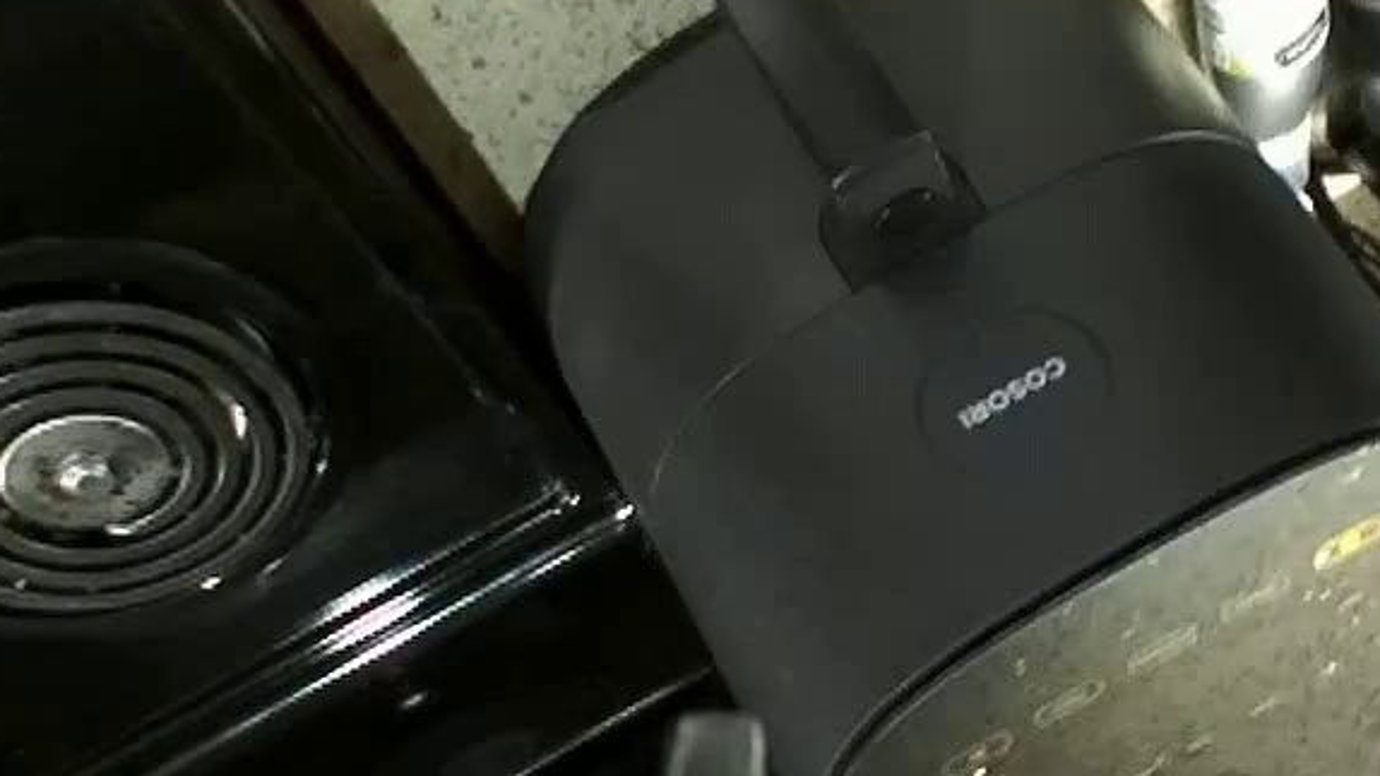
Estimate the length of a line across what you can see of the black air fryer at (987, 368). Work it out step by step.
Real size ≈ 23.0 cm
Opposite edges: (654, 546), (1298, 204)
Size in pixels = sqrt((1298 - 654)^2 + (546 - 204)^2) = 729 px
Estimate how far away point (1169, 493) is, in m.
0.468
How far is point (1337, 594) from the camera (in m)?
0.524
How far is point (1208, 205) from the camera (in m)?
0.536
